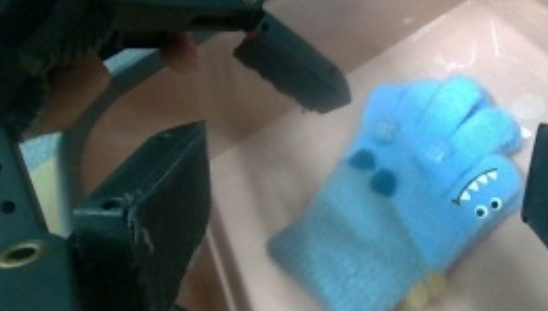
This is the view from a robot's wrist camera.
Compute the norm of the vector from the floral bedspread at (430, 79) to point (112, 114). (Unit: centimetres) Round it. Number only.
Not found.
Can you see the blue gloves?
Yes.
